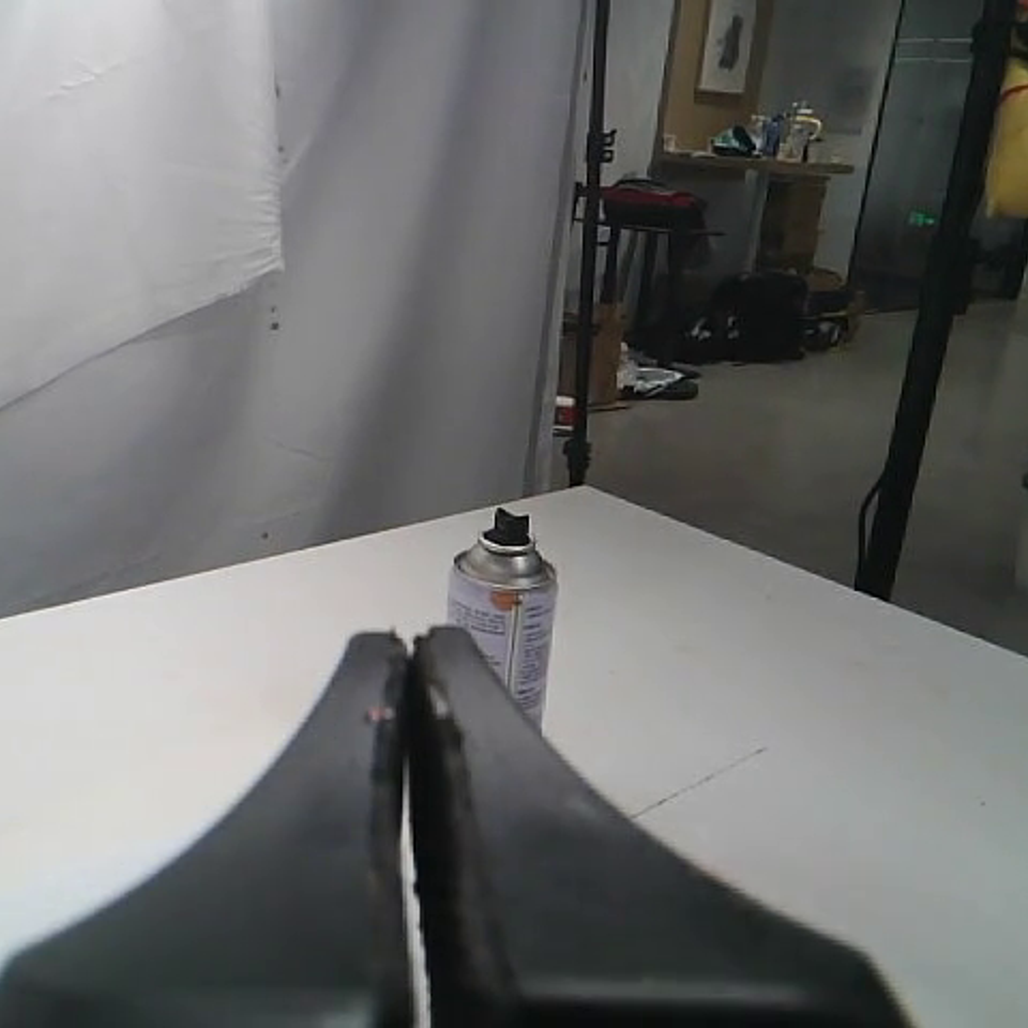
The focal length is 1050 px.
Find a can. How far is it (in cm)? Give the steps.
Location: (504, 617)
Edge pixels: (448, 607), (554, 619)
Apparent size = √((554 − 448)² + (619 − 607)²) = 107 px
Actual size ≈ 5.9 cm
Distance from the camera = focal length × actual size / apparent size = 1050 × 5.9 / 107 = 57.9 cm
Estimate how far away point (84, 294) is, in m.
1.030
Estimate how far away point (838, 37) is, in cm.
578.4
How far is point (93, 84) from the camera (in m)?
0.971
